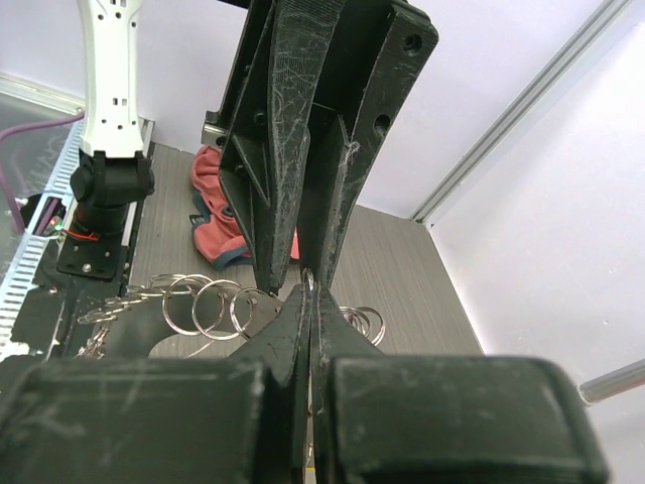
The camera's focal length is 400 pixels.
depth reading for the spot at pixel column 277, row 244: 15 cm
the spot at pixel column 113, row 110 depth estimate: 46 cm
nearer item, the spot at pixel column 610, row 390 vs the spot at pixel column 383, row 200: the spot at pixel column 610, row 390
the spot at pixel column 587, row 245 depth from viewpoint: 72 cm
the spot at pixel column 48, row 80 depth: 70 cm
